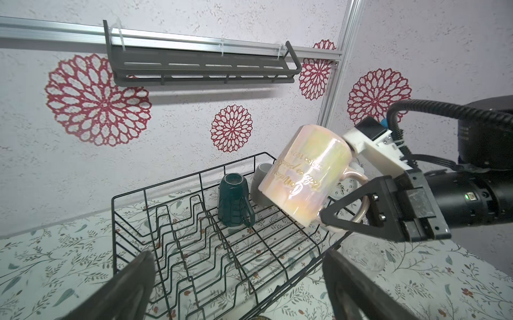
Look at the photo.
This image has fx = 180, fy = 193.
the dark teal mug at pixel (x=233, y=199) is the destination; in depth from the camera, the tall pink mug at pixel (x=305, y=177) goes farther
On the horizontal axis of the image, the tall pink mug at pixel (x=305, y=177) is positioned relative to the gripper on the right.
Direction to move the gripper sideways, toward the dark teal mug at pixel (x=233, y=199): left.
